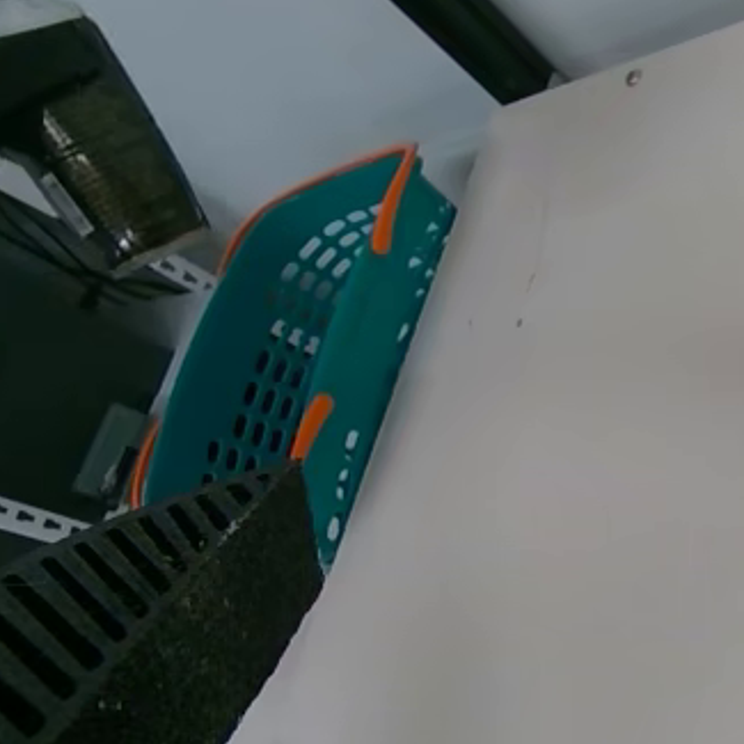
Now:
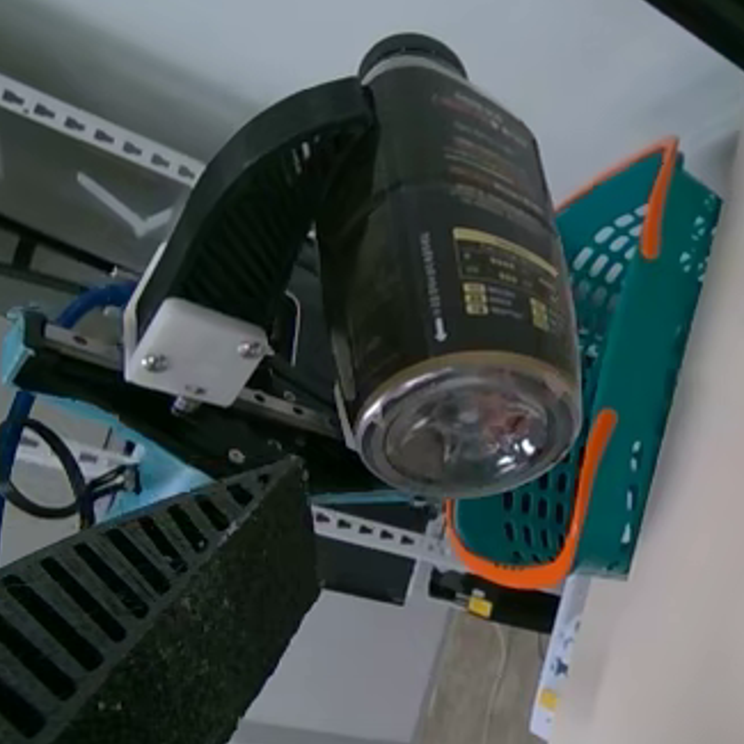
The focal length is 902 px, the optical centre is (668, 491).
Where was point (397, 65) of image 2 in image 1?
moved
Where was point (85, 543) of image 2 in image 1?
on the gripper
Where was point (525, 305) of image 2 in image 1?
moved
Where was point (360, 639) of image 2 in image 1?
hidden
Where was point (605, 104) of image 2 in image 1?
[347, 100]
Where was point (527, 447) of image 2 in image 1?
moved
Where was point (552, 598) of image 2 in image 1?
hidden
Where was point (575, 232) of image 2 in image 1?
[305, 221]
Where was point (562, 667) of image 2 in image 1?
hidden
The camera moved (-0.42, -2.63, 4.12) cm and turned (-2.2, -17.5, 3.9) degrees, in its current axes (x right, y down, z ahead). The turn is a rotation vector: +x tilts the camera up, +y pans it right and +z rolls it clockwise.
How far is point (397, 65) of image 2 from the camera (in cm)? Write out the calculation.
In image 1: it moved, so can't triangulate
Depth ≈ 27.6 cm
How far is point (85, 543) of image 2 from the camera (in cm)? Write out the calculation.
In image 1: it moves with the camera, so can't triangulate
Depth ≈ 9.2 cm
